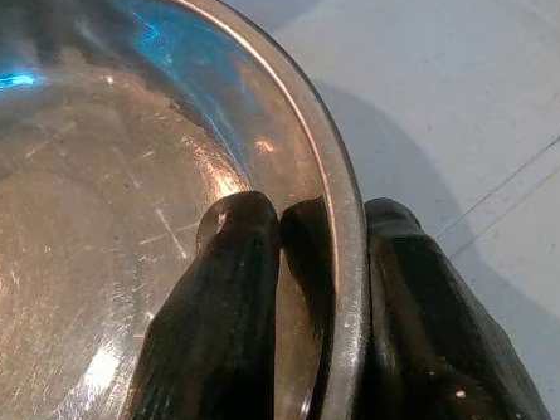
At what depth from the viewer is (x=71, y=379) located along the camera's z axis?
0.351 ft

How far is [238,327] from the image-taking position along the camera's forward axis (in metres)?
0.064

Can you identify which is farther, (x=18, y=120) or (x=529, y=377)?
(x=18, y=120)

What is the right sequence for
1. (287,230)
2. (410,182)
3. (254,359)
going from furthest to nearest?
1. (410,182)
2. (287,230)
3. (254,359)

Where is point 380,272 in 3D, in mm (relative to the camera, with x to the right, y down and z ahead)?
(14, 9, 72)

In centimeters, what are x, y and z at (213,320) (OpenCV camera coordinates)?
(-0.8, 1.4, 6.4)

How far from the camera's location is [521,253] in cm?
11.0

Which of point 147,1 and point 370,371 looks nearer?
point 370,371

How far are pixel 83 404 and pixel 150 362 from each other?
0.174ft

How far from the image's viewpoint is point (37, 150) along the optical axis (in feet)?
0.456

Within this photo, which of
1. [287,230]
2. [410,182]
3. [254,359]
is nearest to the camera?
[254,359]

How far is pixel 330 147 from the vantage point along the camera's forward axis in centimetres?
8.5

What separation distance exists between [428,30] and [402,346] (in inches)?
4.34

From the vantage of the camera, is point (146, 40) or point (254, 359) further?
point (146, 40)

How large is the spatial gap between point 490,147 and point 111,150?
3.78 inches

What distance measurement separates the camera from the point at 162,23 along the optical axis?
0.371 ft

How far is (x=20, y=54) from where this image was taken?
5.34 inches

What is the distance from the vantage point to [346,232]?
0.077 meters

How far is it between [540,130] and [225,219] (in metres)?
0.082

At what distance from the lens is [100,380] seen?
0.348 feet

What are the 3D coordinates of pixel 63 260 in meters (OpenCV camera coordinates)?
(-0.052, 0.012, 0.121)

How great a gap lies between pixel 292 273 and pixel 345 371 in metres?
0.032
